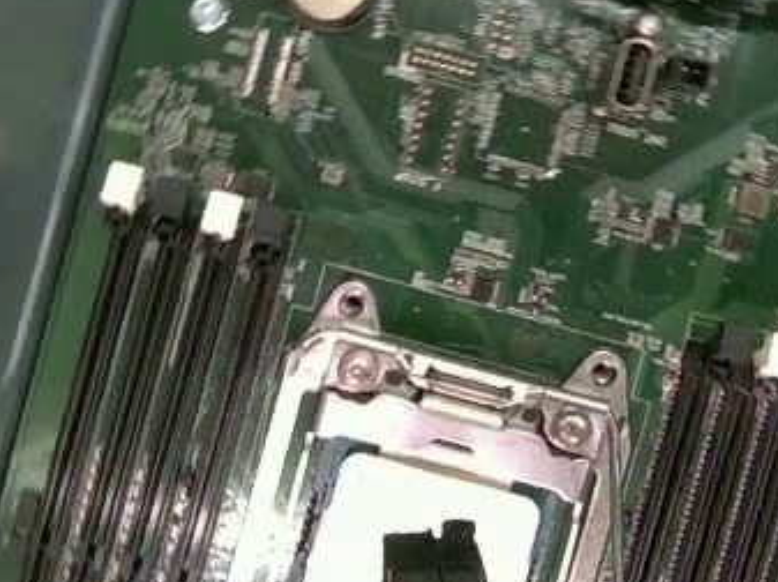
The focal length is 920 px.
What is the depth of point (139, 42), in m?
0.198
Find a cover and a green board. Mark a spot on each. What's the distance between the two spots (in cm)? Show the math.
Cover: pixel (458, 419), depth ≈ 19.1 cm
Green board: pixel (525, 146), depth ≈ 19.7 cm
Gap across the image ≈ 5.9 cm
Depth gap = 19.7 - 19.1 = 0.6 cm
Straight-line distance = √(gap across the image² + depth gap²) = √(5.9² + 0.6²) = 5.9 cm
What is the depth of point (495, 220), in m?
0.197
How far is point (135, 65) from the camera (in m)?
0.198
